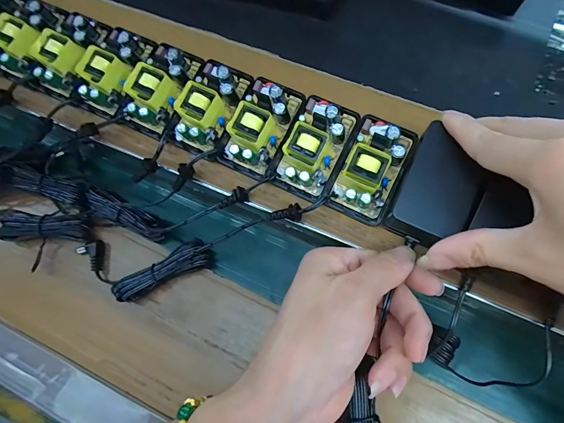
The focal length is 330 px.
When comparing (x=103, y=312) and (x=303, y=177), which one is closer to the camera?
(x=303, y=177)

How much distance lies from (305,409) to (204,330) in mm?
133

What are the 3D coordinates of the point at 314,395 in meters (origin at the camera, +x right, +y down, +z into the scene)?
(0.015, 0.085, 0.154)

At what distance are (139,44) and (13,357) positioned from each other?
25.7 cm

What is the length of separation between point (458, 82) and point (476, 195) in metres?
0.173

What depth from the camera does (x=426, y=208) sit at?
196mm

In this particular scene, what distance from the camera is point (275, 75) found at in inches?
10.10

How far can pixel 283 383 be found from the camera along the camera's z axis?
15.2 centimetres

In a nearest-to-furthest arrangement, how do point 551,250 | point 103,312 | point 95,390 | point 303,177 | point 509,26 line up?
point 551,250, point 303,177, point 95,390, point 103,312, point 509,26

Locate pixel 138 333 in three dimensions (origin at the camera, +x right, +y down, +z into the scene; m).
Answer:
(-0.112, 0.096, 0.273)

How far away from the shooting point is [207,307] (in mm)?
273

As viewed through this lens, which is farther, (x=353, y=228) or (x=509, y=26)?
(x=509, y=26)

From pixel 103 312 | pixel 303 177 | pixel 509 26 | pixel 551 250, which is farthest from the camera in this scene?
pixel 509 26

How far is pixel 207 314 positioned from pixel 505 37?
1.283 feet

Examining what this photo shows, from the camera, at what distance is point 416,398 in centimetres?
23.7

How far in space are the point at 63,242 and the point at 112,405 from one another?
0.138m

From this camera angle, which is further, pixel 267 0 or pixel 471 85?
pixel 267 0

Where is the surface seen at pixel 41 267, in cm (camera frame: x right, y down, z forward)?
(-20.5, 4.8, 30.2)

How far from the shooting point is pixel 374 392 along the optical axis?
164 mm

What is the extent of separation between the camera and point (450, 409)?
23.2cm

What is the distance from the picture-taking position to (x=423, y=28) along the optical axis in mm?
341

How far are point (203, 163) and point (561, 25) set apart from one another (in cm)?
38.8

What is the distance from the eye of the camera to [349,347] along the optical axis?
158mm
